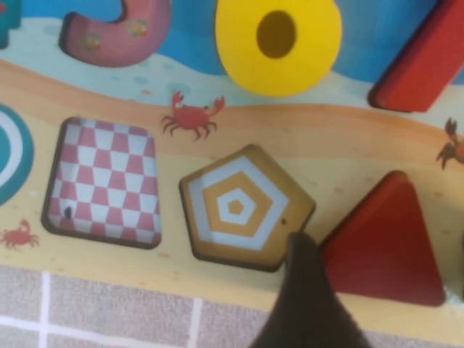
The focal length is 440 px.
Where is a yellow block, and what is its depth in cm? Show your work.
Pixel: (279, 45)
Endpoints: (217, 48), (339, 48)
Size in the image = 339 - 217 = 122 px
Physical size ≈ 3.0 cm
Distance from the camera = focal length * physical size / size in the image = 440 * 3.0 / 122 = 10.8 cm
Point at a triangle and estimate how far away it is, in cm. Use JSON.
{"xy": [379, 257], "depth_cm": 11.9}
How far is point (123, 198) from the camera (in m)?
0.13
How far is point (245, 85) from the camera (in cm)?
11.3
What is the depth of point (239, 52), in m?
0.11
